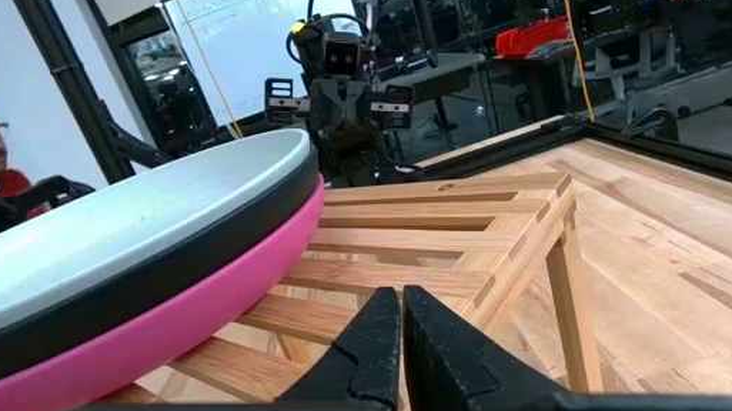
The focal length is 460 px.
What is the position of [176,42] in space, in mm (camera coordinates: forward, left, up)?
(3428, 1404, 1205)

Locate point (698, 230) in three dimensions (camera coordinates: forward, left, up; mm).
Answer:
(426, -304, -23)

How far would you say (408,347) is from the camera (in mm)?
88

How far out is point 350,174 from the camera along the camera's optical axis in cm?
75.7

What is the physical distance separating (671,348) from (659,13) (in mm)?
2385

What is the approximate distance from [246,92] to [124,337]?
3.432m

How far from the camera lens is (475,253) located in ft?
0.526

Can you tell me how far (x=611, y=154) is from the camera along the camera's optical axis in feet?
2.147

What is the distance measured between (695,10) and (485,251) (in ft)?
9.002

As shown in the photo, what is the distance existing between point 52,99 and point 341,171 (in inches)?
115.40

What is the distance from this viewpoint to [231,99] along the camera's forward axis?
335.1cm

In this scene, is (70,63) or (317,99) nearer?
(317,99)

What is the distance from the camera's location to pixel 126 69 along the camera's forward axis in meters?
3.519

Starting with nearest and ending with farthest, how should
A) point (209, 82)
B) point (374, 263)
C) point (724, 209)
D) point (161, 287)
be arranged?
point (161, 287)
point (374, 263)
point (724, 209)
point (209, 82)

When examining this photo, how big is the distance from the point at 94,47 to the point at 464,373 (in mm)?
4013

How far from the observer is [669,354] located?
1.007 feet

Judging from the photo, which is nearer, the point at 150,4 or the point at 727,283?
the point at 727,283

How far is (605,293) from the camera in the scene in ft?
1.260

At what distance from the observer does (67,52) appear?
66.6 centimetres

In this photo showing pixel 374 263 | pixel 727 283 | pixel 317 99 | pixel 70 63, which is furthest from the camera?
pixel 70 63

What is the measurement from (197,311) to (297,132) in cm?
11.1

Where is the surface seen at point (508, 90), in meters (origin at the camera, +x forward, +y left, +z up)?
(3.939, -1.192, 0.958)
